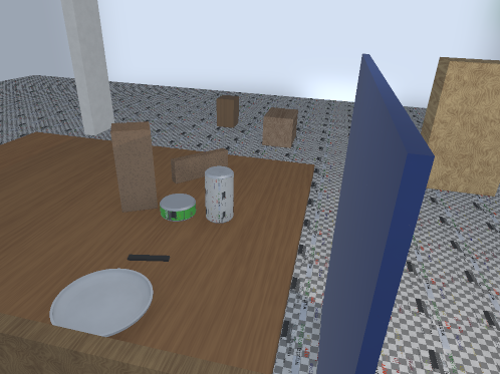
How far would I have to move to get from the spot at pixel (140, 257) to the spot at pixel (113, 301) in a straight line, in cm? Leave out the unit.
11.8

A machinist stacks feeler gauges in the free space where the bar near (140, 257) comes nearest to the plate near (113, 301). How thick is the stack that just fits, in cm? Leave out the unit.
4.4

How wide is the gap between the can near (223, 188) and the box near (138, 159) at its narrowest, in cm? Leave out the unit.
12.7

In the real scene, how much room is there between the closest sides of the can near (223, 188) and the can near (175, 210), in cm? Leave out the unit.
2.7

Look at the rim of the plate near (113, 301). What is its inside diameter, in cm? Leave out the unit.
14.9

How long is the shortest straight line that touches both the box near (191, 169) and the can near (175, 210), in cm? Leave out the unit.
12.4

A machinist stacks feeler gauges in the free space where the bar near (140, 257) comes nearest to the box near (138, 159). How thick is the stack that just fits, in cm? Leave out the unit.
18.3

